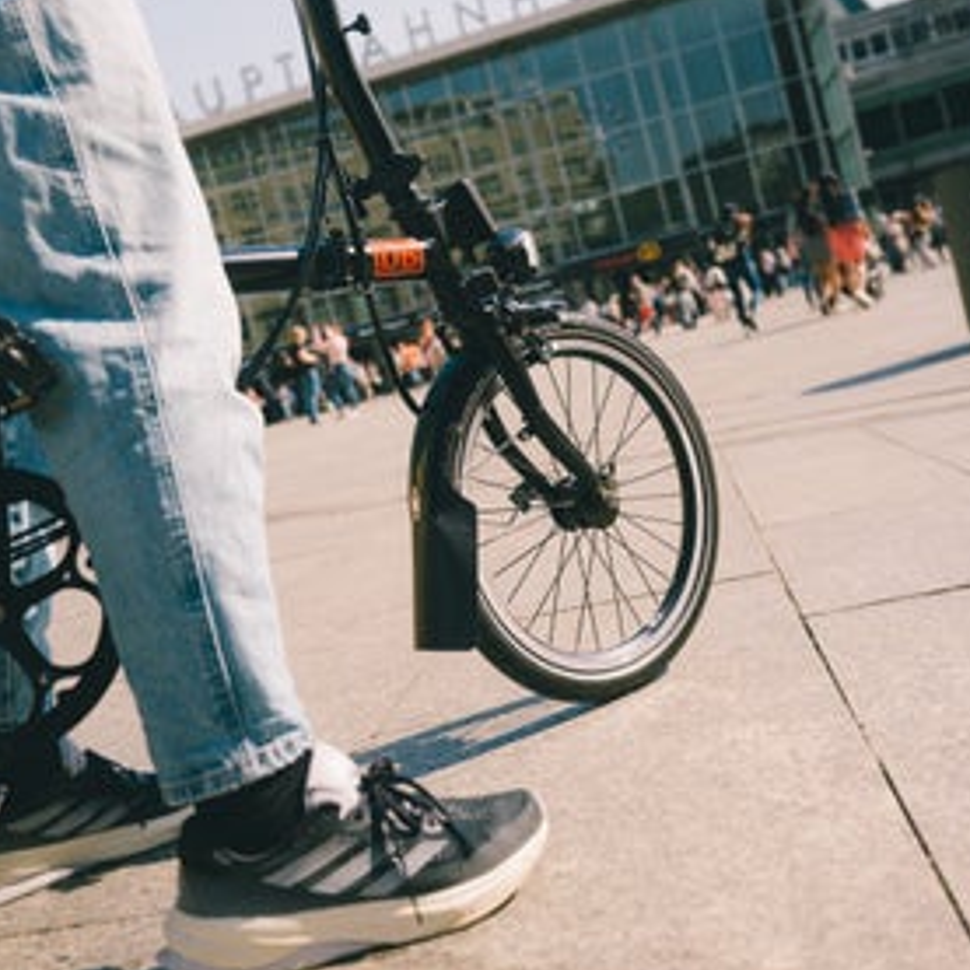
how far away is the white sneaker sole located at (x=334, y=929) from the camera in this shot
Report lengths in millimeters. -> Approx. 1036 mm.
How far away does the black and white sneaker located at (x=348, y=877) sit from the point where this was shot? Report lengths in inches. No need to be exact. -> Approx. 41 in.
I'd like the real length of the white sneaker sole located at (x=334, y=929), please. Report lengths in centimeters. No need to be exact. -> Approx. 27 cm.
